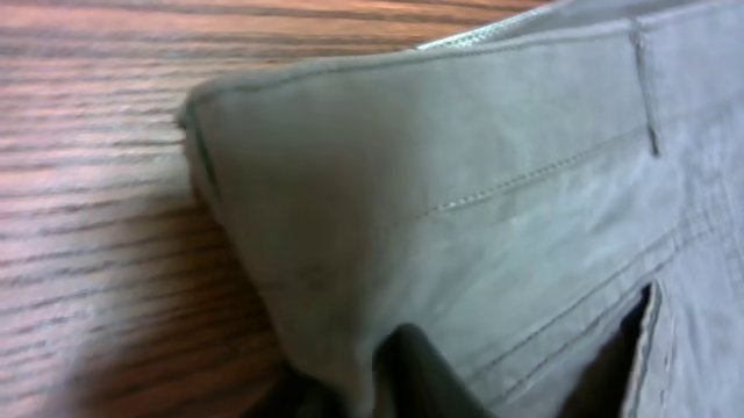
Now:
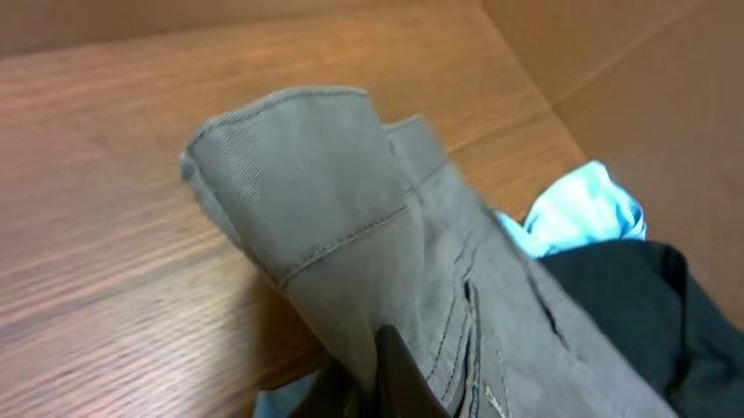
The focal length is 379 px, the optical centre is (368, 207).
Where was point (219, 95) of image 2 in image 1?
out of view
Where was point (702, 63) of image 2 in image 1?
out of view
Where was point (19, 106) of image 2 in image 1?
out of view
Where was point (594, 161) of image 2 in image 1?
out of view
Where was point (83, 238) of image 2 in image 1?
out of view
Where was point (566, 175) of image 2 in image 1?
out of view
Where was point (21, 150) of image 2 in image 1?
out of view
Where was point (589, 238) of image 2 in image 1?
out of view
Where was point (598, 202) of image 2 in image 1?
out of view
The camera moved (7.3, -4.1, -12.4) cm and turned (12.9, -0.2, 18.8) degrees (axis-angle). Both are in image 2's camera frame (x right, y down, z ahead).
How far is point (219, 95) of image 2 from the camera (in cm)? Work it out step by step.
Same point in image 1: out of view, so can't triangulate
Depth by eye: about 27.4 cm
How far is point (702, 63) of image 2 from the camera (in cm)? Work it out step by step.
Same point in image 1: out of view, so can't triangulate
Depth by eye: about 29.5 cm
